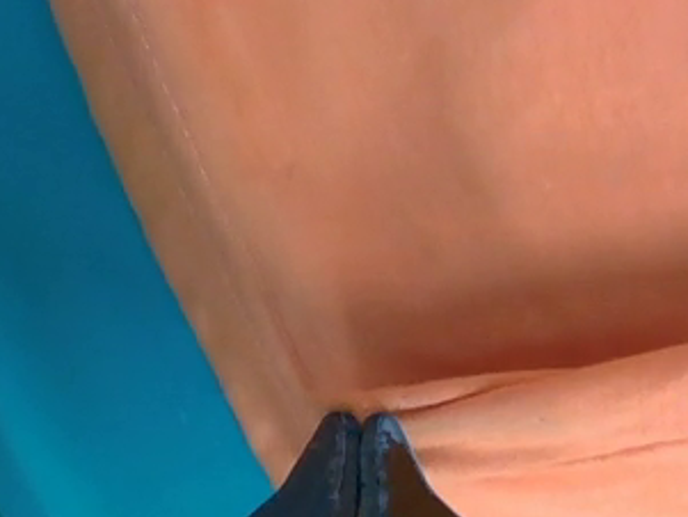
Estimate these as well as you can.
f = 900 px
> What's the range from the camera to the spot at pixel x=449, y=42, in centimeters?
14.2 cm
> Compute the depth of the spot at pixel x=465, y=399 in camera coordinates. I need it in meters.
0.170 m
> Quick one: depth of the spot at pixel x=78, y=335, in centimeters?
17.4 cm
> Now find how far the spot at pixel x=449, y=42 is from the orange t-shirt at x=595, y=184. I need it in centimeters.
3.6 cm
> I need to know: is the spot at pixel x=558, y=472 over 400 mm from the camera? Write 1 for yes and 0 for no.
0
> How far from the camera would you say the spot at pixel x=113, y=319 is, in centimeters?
17.3 cm
